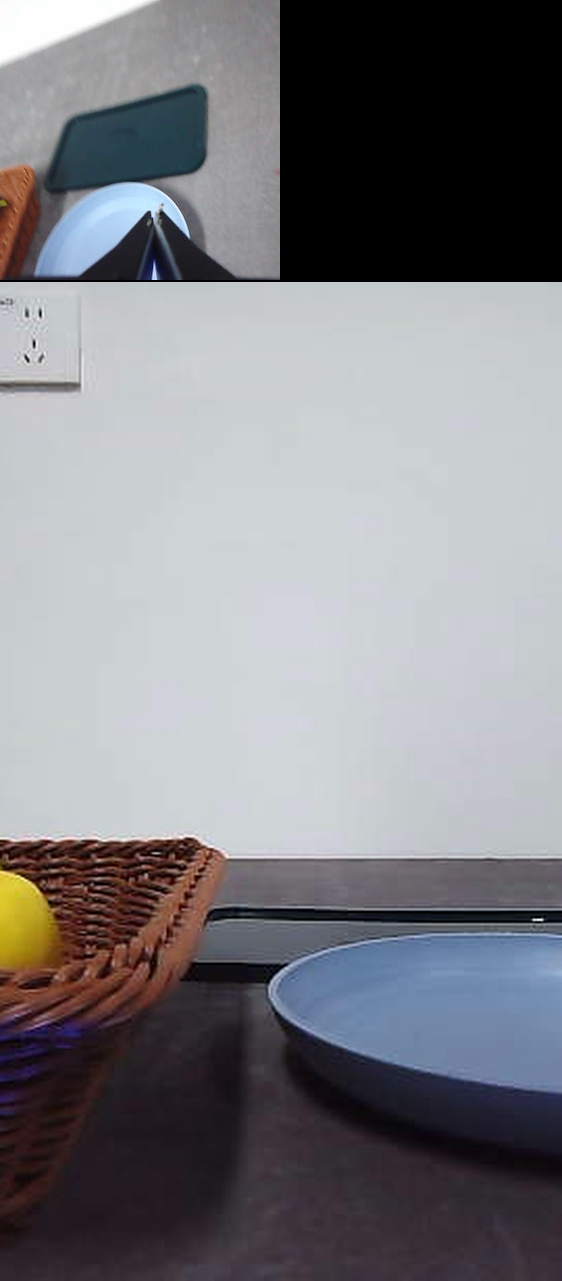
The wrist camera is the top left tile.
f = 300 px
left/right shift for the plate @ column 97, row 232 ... left by 0.078 m
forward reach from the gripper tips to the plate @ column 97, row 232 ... 0.239 m
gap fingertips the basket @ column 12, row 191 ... 0.421 m
